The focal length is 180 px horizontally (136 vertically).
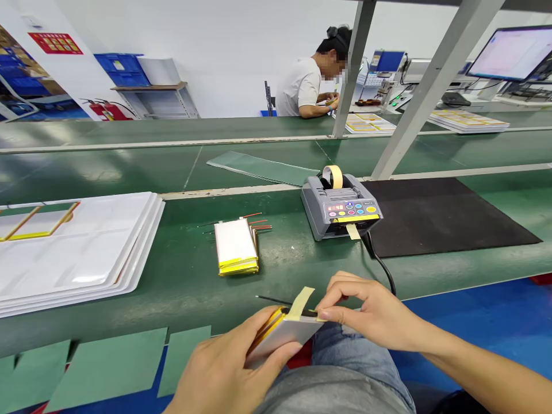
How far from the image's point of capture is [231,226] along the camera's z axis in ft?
1.247

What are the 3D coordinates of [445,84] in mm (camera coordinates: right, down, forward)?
(332, -319, 312)

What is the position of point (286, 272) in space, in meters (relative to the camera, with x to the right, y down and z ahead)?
(0.022, 0.174, 0.362)

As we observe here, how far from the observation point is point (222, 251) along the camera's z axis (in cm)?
33.5

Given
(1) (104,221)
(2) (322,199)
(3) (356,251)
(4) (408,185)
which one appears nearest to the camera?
(2) (322,199)

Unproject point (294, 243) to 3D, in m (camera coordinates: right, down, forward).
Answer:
(0.045, 0.111, 0.409)

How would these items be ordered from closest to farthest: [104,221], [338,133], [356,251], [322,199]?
[322,199]
[356,251]
[104,221]
[338,133]

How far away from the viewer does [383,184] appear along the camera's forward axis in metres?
0.563

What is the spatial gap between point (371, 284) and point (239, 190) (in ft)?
1.576

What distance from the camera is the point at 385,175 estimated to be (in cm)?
54.4

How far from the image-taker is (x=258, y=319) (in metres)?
0.175

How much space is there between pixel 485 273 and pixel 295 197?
0.481 metres

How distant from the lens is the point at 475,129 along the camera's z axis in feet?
2.909

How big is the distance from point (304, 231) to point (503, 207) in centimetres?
60.8

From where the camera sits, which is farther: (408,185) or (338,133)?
(338,133)

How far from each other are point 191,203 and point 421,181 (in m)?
0.740

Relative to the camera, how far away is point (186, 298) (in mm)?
348

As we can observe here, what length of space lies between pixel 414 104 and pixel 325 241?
17.71 inches

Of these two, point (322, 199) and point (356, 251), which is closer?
point (322, 199)

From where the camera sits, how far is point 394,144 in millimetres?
447

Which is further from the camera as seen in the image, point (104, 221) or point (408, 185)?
point (408, 185)

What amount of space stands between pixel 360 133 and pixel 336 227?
859 millimetres

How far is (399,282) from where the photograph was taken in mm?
327
